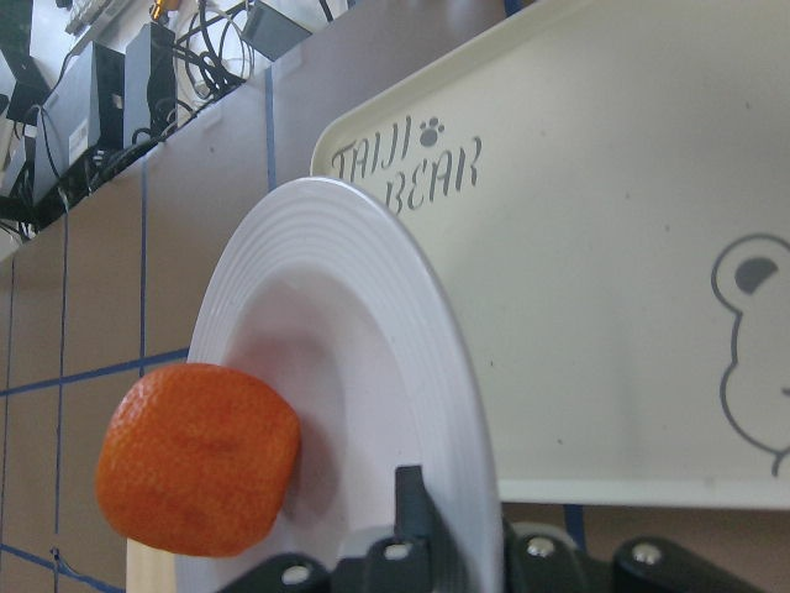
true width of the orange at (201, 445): 0.077 metres
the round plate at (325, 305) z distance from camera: 0.205 metres
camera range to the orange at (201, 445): 0.231 metres
